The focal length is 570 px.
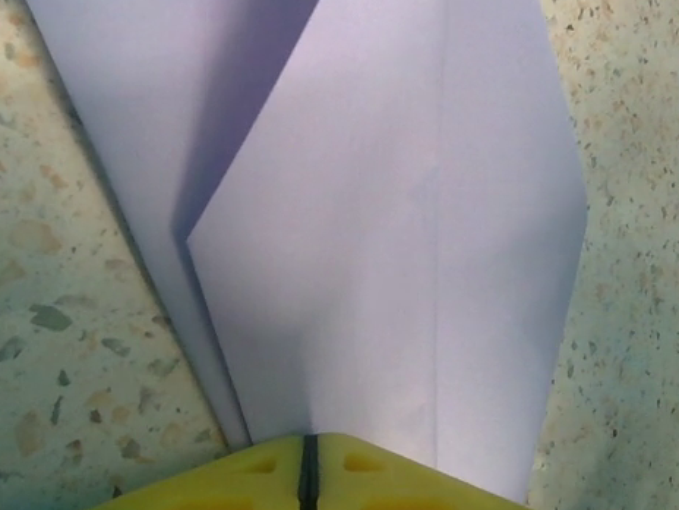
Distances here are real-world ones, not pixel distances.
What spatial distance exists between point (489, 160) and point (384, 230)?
0.03 metres

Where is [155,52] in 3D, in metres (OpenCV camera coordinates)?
(-0.025, -0.027, 0.075)

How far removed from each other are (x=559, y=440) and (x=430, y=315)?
0.179ft

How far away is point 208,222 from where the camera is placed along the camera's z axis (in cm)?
8.1

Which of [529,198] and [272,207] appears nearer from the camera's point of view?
[272,207]

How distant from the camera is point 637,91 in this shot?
15.0 cm

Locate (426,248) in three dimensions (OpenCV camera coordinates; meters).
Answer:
(0.016, -0.001, 0.107)

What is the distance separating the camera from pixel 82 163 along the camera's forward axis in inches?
2.84

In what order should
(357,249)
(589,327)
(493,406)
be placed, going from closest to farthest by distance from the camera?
(357,249)
(493,406)
(589,327)

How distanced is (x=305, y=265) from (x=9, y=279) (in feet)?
0.14

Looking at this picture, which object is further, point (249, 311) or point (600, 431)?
point (600, 431)

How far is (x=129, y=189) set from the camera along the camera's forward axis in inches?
2.95

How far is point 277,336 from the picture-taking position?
8.8 cm

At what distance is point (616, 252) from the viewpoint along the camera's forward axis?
0.483 ft

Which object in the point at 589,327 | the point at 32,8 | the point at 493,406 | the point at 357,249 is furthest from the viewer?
the point at 589,327

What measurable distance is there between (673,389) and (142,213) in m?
0.16

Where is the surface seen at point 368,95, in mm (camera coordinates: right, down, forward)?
(5, -27, 96)

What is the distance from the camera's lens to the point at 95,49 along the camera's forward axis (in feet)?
0.23

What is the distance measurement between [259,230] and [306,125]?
0.72 inches

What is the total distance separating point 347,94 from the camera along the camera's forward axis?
94 mm

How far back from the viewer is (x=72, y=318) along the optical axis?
72mm

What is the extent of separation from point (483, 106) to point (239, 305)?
6.5 cm

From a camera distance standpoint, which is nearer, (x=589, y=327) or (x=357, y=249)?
(x=357, y=249)
